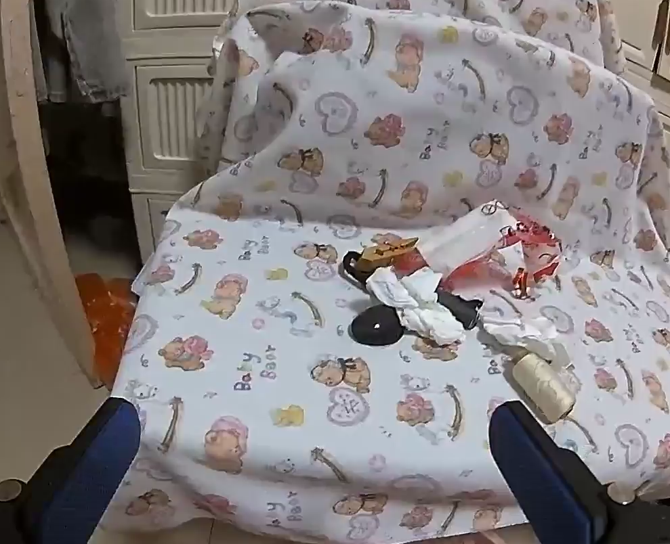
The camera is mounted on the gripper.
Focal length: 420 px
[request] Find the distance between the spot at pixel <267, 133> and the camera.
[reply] ~34.8 cm
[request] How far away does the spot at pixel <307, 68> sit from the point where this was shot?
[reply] ~29.1 cm
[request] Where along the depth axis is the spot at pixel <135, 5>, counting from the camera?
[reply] ~48.2 cm
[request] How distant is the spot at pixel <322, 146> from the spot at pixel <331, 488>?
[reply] ~24.7 cm
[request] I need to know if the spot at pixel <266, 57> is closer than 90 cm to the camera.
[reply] yes
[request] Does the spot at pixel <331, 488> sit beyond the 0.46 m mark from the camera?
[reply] no
